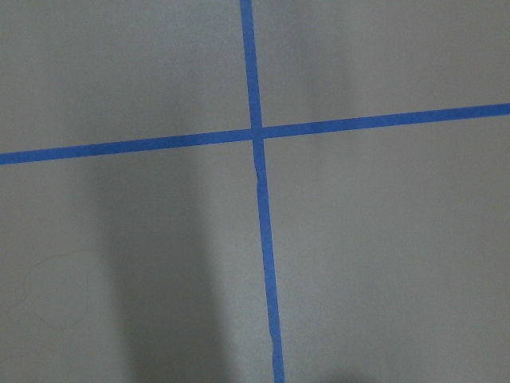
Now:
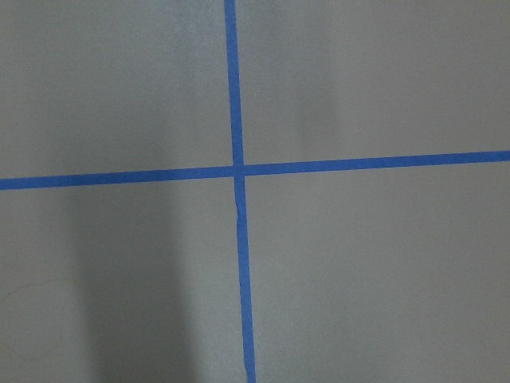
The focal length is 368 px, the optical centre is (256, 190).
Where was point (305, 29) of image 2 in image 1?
out of view
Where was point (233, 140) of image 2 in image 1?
[250, 102]
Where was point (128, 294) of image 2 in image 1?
[151, 262]
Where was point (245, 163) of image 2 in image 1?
[264, 125]
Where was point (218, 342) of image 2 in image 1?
[243, 309]
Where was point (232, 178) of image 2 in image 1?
[250, 141]
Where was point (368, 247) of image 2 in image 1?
[396, 209]
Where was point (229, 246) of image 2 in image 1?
[250, 212]
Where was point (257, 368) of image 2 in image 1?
[283, 335]
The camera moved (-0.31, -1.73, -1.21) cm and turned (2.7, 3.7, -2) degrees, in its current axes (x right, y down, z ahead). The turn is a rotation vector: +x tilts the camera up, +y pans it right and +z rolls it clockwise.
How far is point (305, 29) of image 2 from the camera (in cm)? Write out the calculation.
In image 1: out of view, so can't triangulate
Depth: about 34.7 cm
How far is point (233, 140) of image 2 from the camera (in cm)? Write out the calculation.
In image 1: (250, 102)
Lens distortion: small
Corrected for the turn = (250, 102) rotated by (-2.7, -3.7, 2) degrees = (229, 119)
Parallax in y = 119 - 140 = -21 px
Pixels from centre = 119 - 190 = -71 px
Depth = (focal length * move down - pixels from centre * move ahead) / parallax = (368 * (-1.73) - (-71) * (-1.21)) / (-21) = (-636.64 - 85.91) / (-21) = -722.55 / (-21) = 34.4 cm
